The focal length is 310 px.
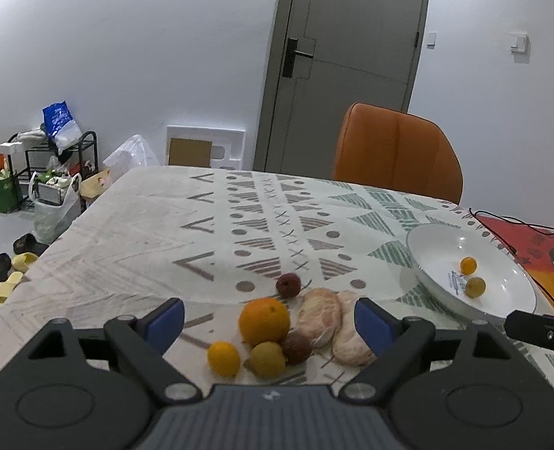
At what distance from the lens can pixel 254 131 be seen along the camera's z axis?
1710 millimetres

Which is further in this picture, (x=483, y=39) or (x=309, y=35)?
(x=309, y=35)

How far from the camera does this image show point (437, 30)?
4.310 feet

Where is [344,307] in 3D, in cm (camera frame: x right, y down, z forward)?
(6.4, 7.8, 27.9)

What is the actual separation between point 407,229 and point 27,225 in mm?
1979

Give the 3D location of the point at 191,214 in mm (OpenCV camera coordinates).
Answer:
(-116, -15, 405)

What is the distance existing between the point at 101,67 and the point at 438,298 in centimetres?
190.6

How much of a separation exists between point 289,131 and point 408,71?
2.787 feet

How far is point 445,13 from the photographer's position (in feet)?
3.963

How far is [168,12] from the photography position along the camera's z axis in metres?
1.304

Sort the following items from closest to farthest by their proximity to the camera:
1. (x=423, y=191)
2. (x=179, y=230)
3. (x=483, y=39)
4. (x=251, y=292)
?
(x=251, y=292), (x=179, y=230), (x=423, y=191), (x=483, y=39)

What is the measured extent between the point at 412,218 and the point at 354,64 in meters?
1.409

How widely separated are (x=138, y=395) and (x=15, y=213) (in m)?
2.242

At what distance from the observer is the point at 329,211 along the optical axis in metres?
0.462

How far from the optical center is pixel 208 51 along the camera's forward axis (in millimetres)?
1455

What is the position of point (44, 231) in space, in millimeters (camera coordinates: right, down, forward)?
(-1269, 31, 1321)

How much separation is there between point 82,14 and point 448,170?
2.018 m

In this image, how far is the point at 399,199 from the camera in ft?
1.936

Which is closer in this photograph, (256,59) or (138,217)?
(138,217)

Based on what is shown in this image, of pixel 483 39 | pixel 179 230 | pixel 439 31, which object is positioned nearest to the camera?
pixel 179 230

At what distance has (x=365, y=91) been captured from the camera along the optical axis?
1.641 metres

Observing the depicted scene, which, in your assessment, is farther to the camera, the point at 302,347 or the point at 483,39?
the point at 483,39

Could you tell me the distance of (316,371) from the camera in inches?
8.76
